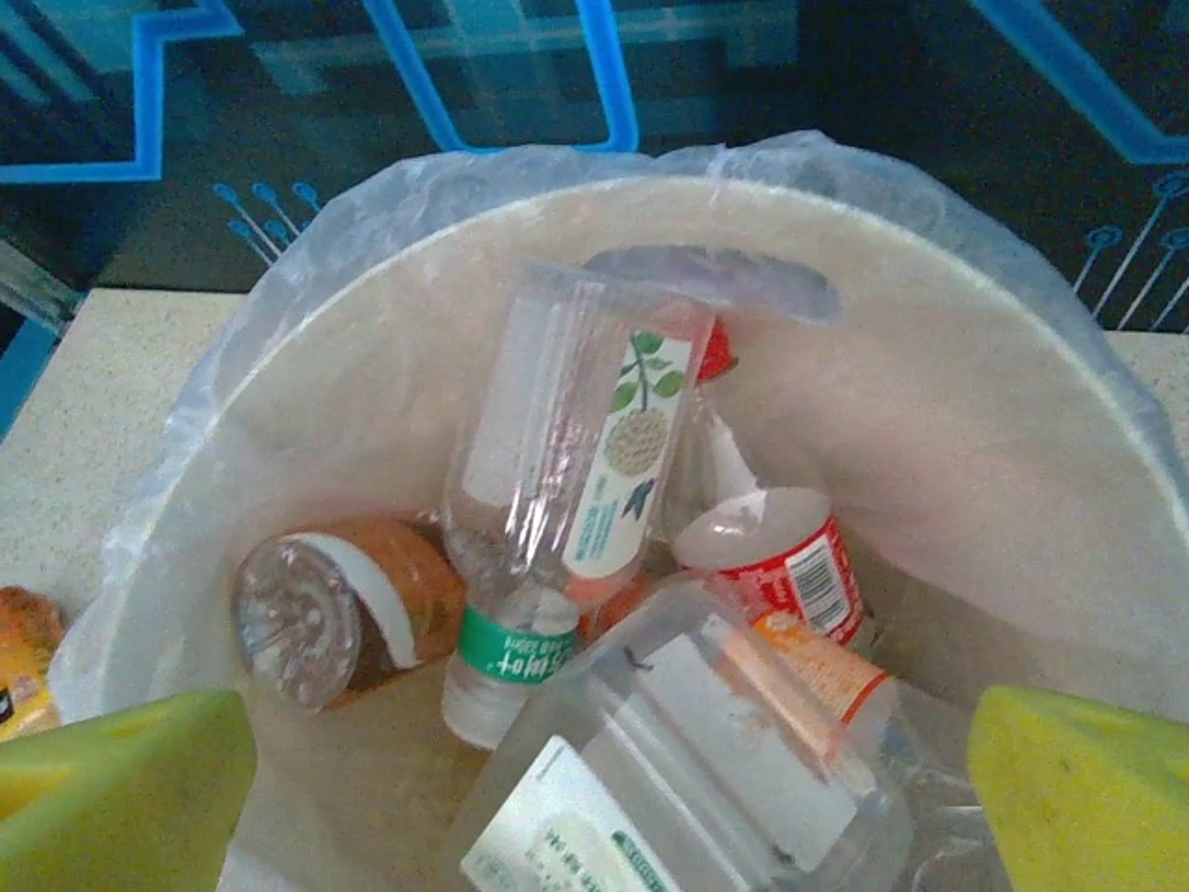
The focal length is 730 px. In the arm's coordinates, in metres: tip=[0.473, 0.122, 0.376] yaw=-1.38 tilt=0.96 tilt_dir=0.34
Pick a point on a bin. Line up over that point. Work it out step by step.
Bin: pixel (929, 316)
Going straight down, the gripper lands at: (679, 768)
Error right in the picture ≈ 0.074 m
Error up in the picture ≈ 0.112 m
Picture right, in the arm's axes = (cos(yaw), sin(yaw)) = (cos(-1.38), sin(-1.38)) = (0.190, -0.982)
Picture up, in the arm's axes = (-sin(yaw), cos(yaw)) = (0.982, 0.190)
Move = error right × picture right + error up × picture up = 0.074 × (0.190, -0.982) + 0.112 × (0.982, 0.190) = (0.124, -0.051) m
Goal = tip + move = (0.473, 0.122) + (0.124, -0.051) = (0.597, 0.071) m
Distance to move = √(0.124² + (-0.051)²) = 0.134 m
Lined up before the move (within 0.02 m)? 0.134 ≥ 0.02, so no
